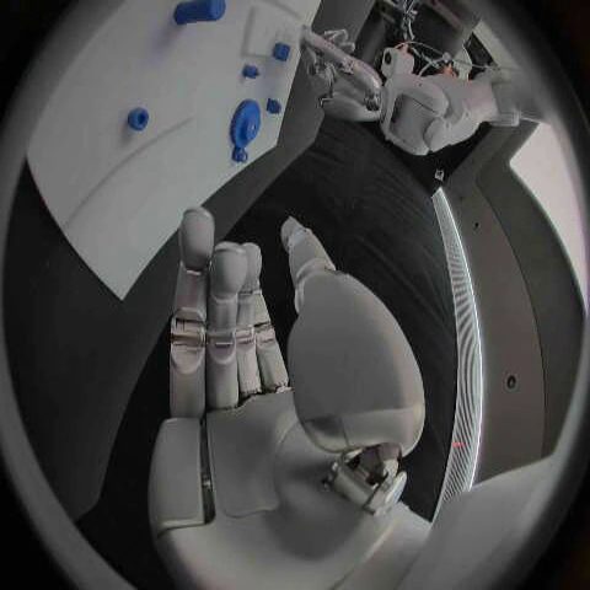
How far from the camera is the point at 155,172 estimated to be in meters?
0.112

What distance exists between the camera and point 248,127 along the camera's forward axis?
7.10 inches

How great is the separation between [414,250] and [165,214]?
1672 mm

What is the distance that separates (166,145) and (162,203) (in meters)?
0.054

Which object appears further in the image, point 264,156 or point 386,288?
point 386,288

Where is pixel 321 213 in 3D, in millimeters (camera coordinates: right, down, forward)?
(193, -399, 952)

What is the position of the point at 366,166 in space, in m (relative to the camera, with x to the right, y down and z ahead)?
(0.826, -1.103, 1.463)

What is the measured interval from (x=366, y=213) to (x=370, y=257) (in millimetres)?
352

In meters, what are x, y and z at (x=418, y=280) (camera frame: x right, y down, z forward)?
(1.025, -0.091, 1.086)

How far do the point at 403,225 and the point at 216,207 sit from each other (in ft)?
5.323

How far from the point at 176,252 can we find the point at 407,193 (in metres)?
2.408

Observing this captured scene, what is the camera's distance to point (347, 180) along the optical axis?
1.203 metres

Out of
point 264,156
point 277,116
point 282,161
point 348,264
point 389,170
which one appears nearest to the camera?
point 277,116

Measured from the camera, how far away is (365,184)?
1.282m

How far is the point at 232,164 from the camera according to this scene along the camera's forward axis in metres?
0.231

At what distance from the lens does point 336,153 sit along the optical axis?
1.337 metres

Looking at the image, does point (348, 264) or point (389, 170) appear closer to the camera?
point (348, 264)

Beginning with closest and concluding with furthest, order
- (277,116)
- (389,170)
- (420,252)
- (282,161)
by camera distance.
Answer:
(277,116)
(282,161)
(420,252)
(389,170)

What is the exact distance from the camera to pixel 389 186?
4.866ft

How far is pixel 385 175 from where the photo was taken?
157.4 centimetres

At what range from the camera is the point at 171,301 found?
26.5 centimetres

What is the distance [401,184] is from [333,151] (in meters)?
1.069

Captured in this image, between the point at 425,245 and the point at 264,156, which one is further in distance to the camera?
the point at 425,245
